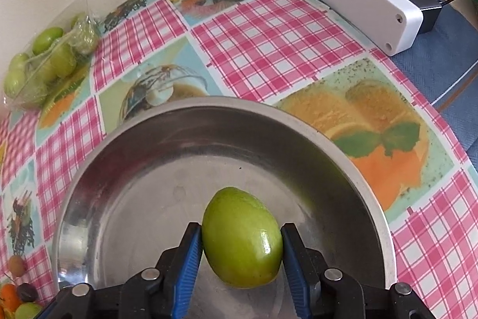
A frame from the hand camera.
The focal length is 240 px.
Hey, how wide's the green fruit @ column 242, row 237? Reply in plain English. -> The physical width of the green fruit @ column 242, row 237 comes out to 3.7 cm.
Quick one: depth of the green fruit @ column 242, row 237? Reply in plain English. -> The green fruit @ column 242, row 237 lies at roughly 10.1 cm from the camera.
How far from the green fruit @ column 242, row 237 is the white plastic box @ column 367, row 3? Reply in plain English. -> The estimated distance from the green fruit @ column 242, row 237 to the white plastic box @ column 367, row 3 is 20.8 cm.
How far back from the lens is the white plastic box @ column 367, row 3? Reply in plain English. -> The white plastic box @ column 367, row 3 lies at roughly 15.0 cm from the camera.
